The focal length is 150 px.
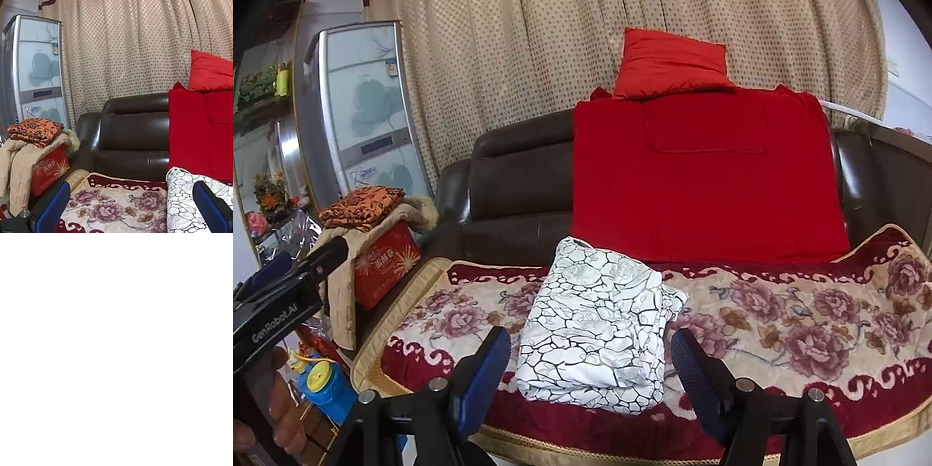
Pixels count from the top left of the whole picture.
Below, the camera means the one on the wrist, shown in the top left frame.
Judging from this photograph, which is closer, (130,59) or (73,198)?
(73,198)

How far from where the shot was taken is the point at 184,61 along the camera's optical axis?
906 millimetres

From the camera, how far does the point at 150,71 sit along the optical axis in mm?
1019

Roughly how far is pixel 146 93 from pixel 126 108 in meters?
0.195

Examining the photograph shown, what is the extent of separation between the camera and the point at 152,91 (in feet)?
3.456

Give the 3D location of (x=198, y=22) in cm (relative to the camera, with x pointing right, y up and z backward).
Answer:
(56.7, 72.4, -81.7)

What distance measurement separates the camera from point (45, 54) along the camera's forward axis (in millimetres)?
1113

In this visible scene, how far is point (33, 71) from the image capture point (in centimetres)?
103.8

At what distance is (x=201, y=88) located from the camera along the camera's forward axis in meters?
0.802

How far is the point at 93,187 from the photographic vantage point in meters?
0.699

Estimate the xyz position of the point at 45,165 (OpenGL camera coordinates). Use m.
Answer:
(-0.355, -0.227, -0.646)

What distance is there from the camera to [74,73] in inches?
49.92

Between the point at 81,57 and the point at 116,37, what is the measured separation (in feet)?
1.131

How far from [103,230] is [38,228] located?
0.473 meters

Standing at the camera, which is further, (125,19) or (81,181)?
(125,19)

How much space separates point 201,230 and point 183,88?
2.847 ft

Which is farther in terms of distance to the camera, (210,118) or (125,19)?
(125,19)
